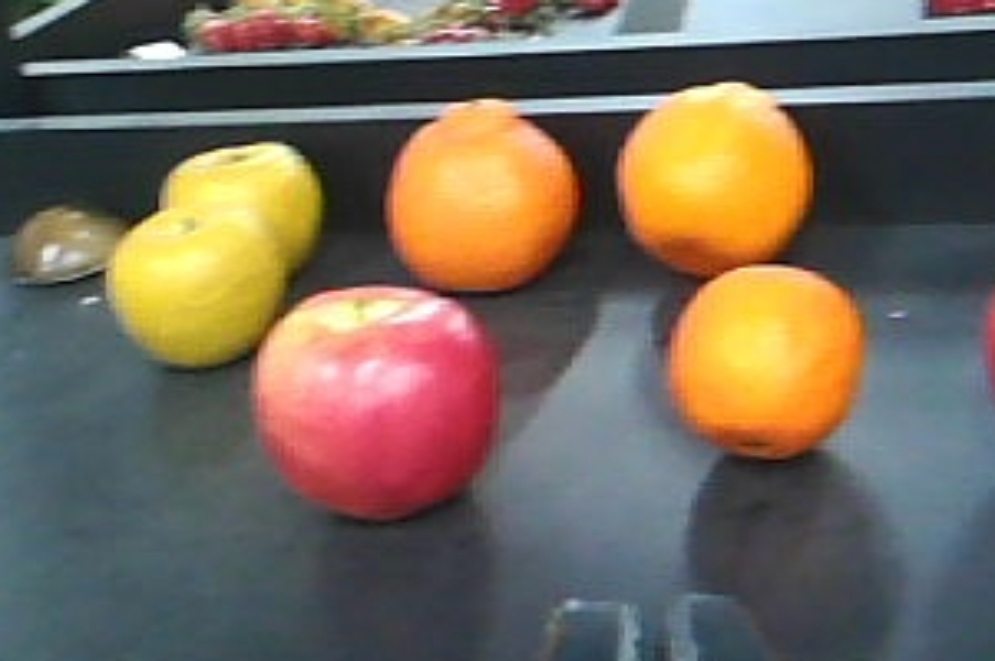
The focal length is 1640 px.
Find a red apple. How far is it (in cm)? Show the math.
Pixel: (375, 375)
Opposite edges: (252, 403), (497, 403)
Apparent size = 497 − 252 = 245 px
Real size ≈ 9.4 cm
Distance from the camera = focal length × real size / apparent size = 1640 × 9.4 / 245 = 62.9 cm
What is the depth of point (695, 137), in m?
0.785
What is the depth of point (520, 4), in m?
1.273
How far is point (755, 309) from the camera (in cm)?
63.2
